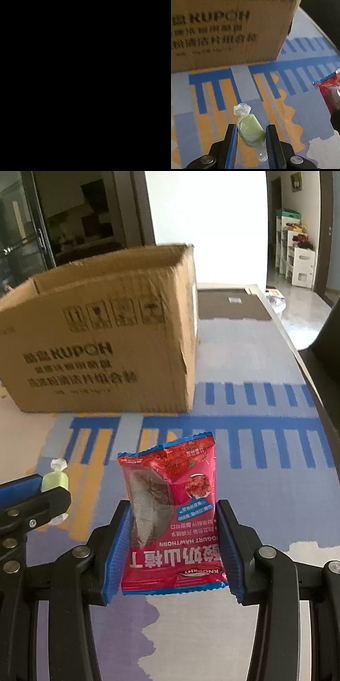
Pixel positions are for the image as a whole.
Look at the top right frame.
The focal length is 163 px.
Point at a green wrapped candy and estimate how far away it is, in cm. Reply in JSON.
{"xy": [250, 130], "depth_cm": 12.1}
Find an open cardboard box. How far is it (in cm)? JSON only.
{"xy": [200, 14], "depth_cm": 14.8}
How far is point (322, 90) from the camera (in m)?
0.129
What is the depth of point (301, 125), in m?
0.198
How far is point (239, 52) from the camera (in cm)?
21.5
